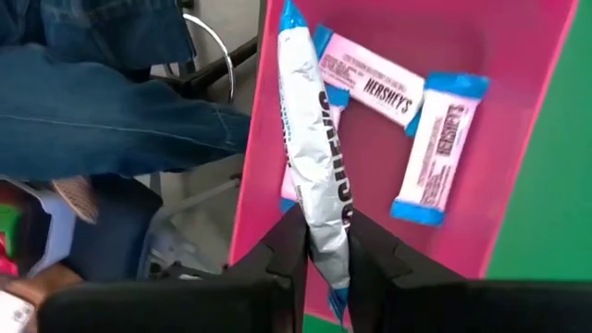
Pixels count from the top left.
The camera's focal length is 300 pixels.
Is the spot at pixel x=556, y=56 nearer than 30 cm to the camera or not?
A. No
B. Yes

B

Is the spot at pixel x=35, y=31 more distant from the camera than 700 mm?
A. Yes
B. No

B

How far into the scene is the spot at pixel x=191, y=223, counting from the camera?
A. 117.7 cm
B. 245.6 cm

A

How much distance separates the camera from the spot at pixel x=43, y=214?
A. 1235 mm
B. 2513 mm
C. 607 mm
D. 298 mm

C

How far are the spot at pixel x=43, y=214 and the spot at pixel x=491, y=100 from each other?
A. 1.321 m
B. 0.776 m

B

